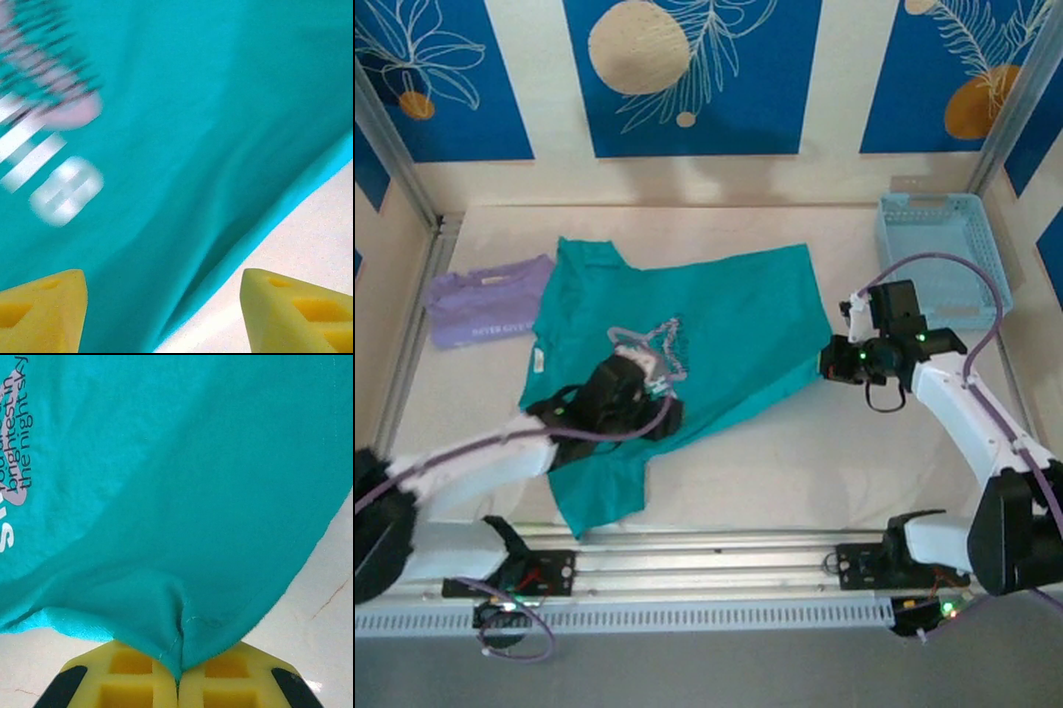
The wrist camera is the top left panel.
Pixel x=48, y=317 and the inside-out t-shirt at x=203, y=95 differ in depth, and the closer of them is pixel x=48, y=317.
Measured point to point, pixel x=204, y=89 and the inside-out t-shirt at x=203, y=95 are 0.006 m apart.
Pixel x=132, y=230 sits 0.168 m from the camera.
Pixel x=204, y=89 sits 0.211 m from the camera.
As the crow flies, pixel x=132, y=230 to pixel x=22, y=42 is 0.132 m.
